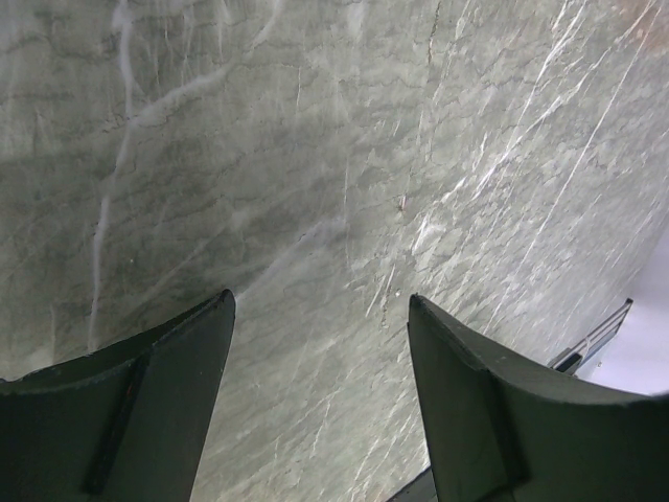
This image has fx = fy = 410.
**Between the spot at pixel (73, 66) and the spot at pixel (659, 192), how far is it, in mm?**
About 591 millimetres

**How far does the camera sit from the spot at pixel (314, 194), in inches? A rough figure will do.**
About 6 inches

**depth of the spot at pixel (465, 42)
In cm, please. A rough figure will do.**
About 17 centimetres

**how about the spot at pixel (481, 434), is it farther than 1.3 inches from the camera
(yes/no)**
Yes

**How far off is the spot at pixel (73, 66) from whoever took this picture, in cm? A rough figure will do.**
About 9 centimetres

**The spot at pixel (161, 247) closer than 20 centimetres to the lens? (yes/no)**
Yes

